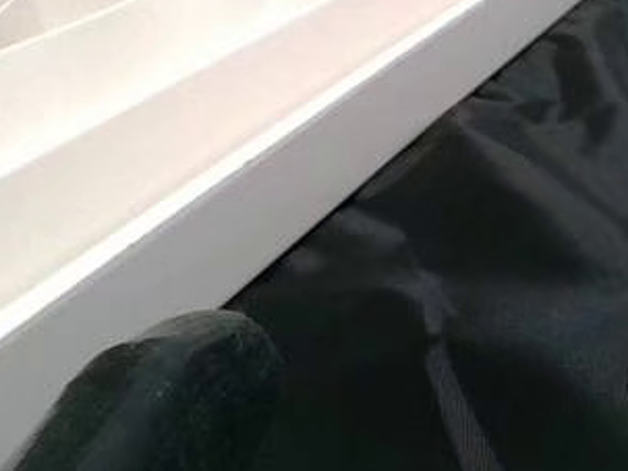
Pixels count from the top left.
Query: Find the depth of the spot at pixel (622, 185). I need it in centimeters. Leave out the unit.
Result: 21.0
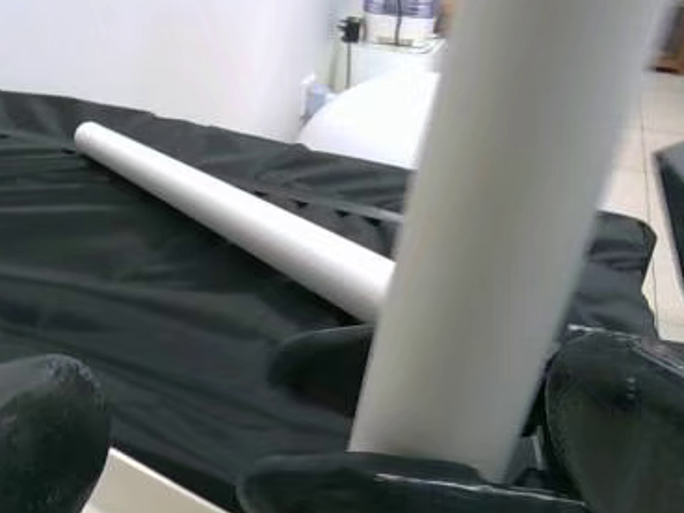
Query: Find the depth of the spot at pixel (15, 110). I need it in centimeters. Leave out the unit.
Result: 71.3
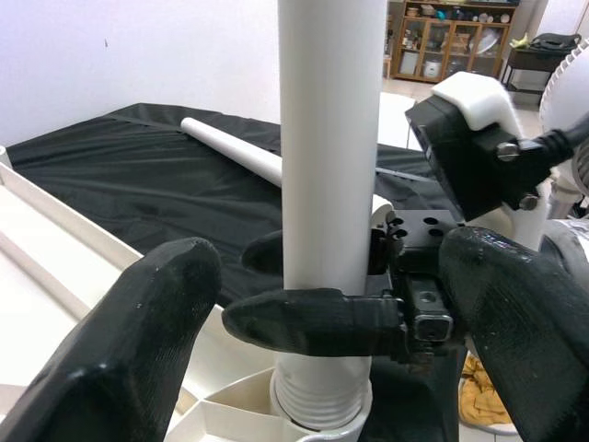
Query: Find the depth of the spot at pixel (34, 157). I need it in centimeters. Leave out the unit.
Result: 54.2
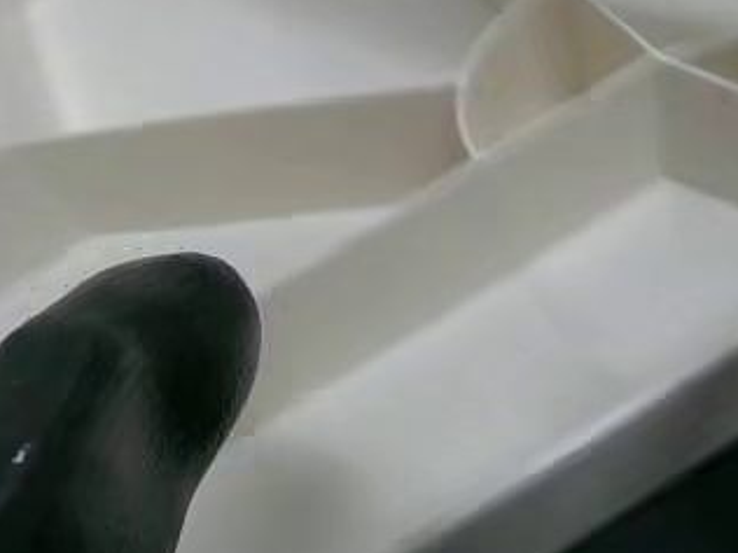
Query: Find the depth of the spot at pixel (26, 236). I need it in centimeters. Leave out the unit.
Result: 19.5
